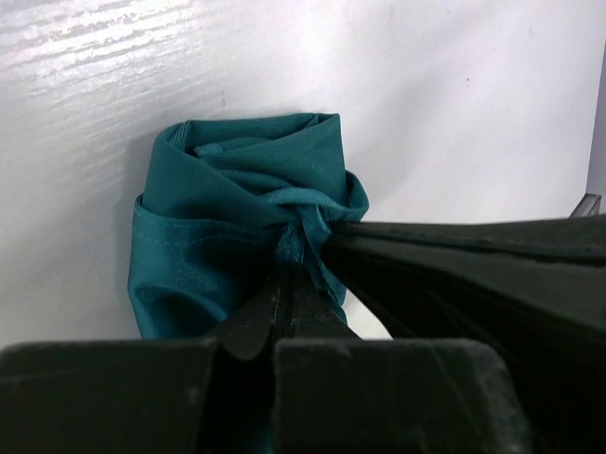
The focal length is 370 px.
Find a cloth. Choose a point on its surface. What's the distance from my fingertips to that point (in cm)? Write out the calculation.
Where the fingertips would meet: pixel (291, 272), depth: about 14.9 cm
Cloth: pixel (242, 198), depth: about 11.3 cm
Ahead = object depth - fingertip depth = 11.3 - 14.9 = -3.6 cm
Right of the fingertips: about -1.3 cm
Down from the fingertips: about -2.7 cm
Straight-line distance = sqrt(ahead^2 + right^2 + down^2) = sqrt((-3.6)^2 + (-1.3)^2 + (-2.7)^2) = 4.7 cm
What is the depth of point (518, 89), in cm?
27.5
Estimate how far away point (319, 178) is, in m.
0.134
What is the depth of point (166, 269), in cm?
11.2
